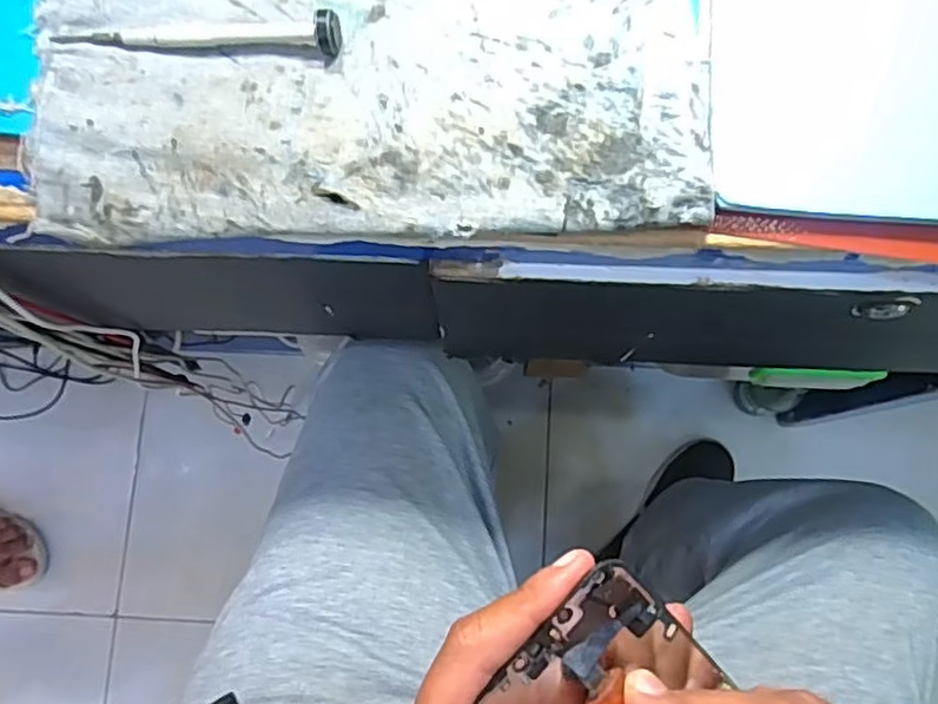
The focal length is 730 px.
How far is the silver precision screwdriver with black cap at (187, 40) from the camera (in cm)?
31.3
